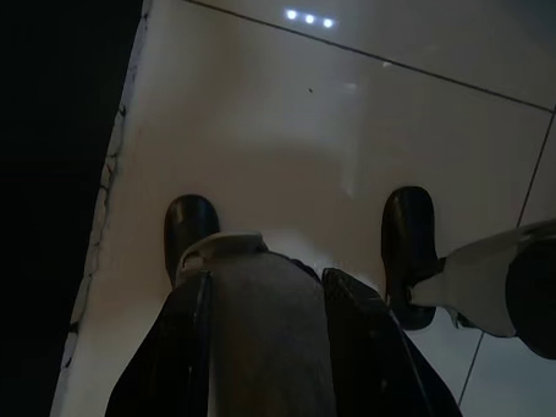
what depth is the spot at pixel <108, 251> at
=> It's about 58.9 centimeters away.
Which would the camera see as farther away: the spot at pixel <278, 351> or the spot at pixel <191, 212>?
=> The spot at pixel <191, 212> is farther.
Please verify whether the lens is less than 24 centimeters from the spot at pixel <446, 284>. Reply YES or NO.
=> NO
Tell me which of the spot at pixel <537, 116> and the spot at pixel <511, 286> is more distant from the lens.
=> The spot at pixel <537, 116> is further away.
